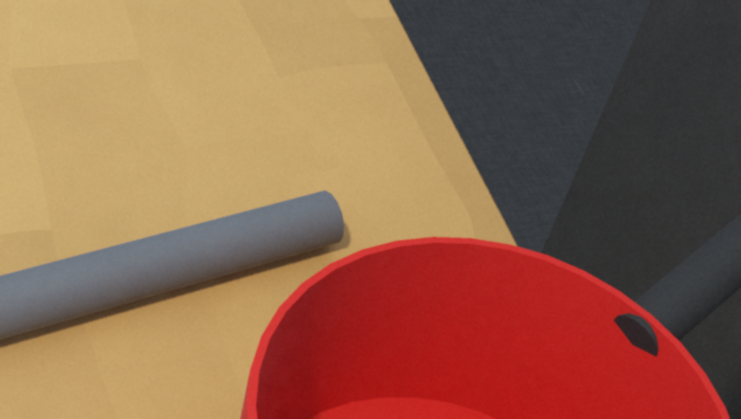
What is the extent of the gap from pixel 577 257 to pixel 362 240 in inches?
16.50

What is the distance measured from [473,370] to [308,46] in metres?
0.238

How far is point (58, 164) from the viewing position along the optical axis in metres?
0.647

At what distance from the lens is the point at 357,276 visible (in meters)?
0.521

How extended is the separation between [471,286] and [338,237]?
0.104 meters

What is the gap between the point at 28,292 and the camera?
56.0 centimetres

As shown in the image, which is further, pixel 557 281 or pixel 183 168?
pixel 183 168

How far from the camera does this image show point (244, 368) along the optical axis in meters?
0.588

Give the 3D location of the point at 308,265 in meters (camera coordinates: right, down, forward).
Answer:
(-0.027, 0.025, 0.636)

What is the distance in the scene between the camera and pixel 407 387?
1.920 feet

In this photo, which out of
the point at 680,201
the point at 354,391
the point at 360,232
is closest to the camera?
the point at 354,391

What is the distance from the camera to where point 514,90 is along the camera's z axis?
6.759 ft

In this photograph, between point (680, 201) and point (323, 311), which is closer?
point (323, 311)

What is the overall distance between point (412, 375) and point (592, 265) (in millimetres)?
466

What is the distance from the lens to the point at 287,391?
540mm

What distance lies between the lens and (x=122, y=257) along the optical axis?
582mm

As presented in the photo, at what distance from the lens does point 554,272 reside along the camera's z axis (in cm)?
53.4

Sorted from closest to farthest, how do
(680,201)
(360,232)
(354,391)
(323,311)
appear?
(323,311) → (354,391) → (360,232) → (680,201)

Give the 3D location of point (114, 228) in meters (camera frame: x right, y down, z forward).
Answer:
(-0.112, 0.008, 0.627)

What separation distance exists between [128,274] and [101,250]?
0.016 m

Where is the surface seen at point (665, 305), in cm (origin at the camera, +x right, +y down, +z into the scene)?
(10.9, 3.6, 52.7)

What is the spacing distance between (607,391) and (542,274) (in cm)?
5.5

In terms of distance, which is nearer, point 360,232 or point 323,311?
point 323,311
